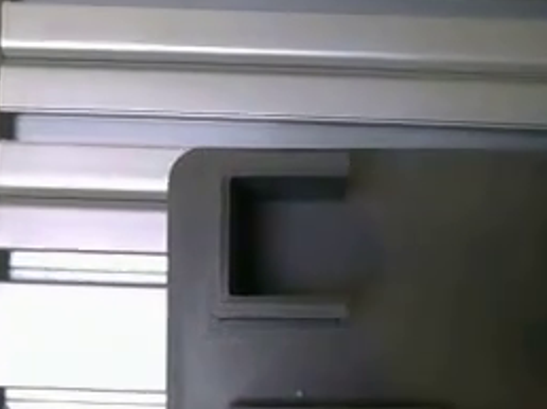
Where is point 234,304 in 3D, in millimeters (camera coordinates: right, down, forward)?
(-9, 23, 193)

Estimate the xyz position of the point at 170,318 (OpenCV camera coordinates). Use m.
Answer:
(-0.028, 0.032, 0.231)

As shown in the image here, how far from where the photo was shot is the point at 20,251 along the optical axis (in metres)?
0.242

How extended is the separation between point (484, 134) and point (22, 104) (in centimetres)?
13.3

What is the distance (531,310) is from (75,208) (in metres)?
0.132

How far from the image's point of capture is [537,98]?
0.803 ft

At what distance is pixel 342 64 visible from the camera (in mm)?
248

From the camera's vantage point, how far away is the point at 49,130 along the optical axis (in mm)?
247

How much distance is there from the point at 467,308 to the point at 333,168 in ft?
0.206

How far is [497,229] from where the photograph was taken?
0.233 meters

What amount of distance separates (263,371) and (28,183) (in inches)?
3.41

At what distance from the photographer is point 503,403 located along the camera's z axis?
22.6cm

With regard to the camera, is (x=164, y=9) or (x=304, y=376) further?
(x=164, y=9)

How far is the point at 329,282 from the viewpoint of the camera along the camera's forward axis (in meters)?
0.231

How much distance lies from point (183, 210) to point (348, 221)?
0.151 ft

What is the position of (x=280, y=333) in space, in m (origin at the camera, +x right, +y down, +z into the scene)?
(0.002, 0.036, 0.229)

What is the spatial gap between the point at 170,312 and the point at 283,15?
91mm

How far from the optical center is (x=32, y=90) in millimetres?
247

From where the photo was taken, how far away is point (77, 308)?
0.238 metres

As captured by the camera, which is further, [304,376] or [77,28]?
[77,28]
